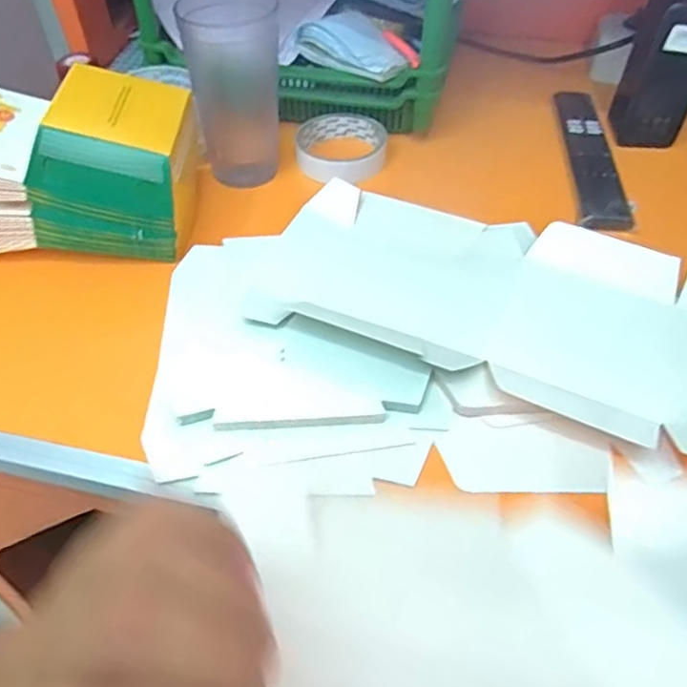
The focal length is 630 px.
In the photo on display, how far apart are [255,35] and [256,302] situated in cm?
22.7

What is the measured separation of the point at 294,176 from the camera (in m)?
0.591

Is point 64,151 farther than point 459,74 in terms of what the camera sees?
No

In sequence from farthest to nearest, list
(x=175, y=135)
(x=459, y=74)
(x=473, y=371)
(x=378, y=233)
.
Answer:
(x=459, y=74), (x=378, y=233), (x=175, y=135), (x=473, y=371)

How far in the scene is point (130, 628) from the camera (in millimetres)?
141

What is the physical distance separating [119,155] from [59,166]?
0.139 feet

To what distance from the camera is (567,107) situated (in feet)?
2.102

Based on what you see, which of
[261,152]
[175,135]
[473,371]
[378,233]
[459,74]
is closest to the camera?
[473,371]

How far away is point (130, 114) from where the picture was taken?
45.0 centimetres

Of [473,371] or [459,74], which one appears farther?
[459,74]

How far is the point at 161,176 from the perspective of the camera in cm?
44.7

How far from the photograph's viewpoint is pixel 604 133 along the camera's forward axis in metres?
0.617

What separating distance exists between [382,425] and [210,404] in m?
0.109

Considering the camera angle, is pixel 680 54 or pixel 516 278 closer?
pixel 516 278

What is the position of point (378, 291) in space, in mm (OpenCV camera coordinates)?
(25, -39, 469)

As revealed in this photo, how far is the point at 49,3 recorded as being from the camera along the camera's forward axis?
1.827 feet

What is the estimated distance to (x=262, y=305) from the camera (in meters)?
0.450

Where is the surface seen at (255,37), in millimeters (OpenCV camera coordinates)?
(-72, -248, 507)

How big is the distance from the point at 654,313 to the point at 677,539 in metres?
0.172

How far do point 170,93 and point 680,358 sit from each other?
0.410 metres

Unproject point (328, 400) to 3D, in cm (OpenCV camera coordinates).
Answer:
(-1.0, 3.6, 40.5)

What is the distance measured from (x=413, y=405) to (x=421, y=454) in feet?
0.108

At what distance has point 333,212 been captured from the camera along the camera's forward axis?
1.695ft
